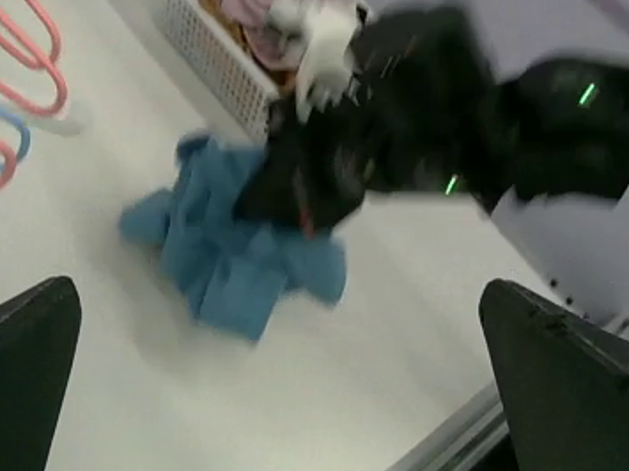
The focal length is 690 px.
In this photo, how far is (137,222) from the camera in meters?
0.60

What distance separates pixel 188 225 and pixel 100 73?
1.134ft

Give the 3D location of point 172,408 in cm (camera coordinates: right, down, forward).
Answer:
(-11.9, 14.4, 58.0)

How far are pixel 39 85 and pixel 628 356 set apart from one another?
0.73 m

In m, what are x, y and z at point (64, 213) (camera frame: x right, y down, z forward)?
(-0.235, -0.021, 0.642)

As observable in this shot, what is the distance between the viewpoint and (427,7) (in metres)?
0.37

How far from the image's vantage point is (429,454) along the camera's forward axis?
0.67m

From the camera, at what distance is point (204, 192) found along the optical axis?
0.52 metres

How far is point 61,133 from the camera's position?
0.69m

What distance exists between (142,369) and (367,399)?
0.719 ft

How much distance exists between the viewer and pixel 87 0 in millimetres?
836

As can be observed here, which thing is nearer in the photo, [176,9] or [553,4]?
[176,9]

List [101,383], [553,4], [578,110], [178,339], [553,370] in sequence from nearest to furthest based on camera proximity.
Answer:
[553,370]
[578,110]
[101,383]
[178,339]
[553,4]

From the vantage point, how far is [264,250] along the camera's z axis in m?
0.50

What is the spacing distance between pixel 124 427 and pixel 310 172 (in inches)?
10.37

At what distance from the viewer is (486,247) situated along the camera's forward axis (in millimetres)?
893

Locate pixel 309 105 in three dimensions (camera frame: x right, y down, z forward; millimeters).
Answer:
(-4, -85, 446)

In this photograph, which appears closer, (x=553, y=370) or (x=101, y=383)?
(x=553, y=370)

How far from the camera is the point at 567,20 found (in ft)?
2.86

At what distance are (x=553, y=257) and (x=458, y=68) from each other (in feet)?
2.22

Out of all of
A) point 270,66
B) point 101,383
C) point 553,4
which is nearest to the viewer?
point 101,383

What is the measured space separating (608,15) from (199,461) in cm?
69.5
